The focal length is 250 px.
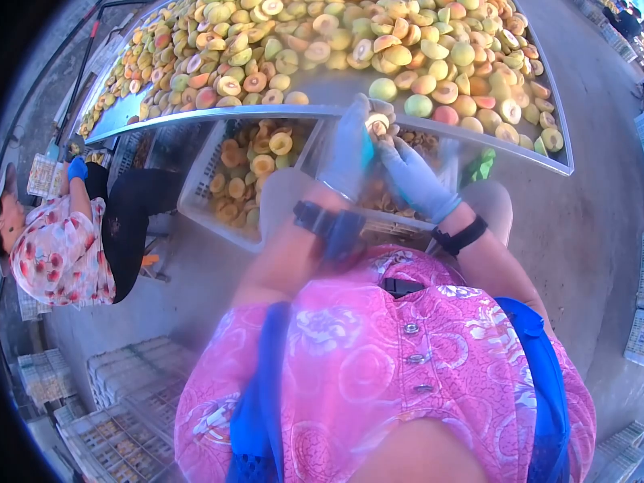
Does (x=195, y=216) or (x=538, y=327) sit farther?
(x=195, y=216)

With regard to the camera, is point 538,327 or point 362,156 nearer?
point 538,327

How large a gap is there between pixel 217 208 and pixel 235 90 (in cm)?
40.3

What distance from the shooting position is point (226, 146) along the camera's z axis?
0.764m

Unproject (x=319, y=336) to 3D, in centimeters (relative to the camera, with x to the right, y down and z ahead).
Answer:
(-0.4, 7.9, 19.5)

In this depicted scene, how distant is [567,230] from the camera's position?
2.097 feet

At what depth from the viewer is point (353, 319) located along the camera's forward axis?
207 mm

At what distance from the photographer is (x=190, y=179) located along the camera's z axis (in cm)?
69.5

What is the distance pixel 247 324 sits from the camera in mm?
221

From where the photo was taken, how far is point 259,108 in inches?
18.49

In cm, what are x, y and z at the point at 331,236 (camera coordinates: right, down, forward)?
(1.3, -0.7, 33.0)

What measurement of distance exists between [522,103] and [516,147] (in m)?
0.158

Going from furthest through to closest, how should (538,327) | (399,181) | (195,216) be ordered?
1. (195,216)
2. (399,181)
3. (538,327)

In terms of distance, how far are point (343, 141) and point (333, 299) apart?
21.0cm

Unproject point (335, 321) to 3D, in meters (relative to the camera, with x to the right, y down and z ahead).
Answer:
(0.010, 0.068, 0.202)

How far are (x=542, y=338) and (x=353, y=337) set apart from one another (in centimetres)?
19.7

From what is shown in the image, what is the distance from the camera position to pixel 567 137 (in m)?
0.329

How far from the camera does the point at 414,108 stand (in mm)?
428

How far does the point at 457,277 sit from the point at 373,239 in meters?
0.489

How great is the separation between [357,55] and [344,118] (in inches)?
11.06

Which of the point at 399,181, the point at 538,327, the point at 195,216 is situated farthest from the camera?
the point at 195,216

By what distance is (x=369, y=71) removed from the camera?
0.486 meters
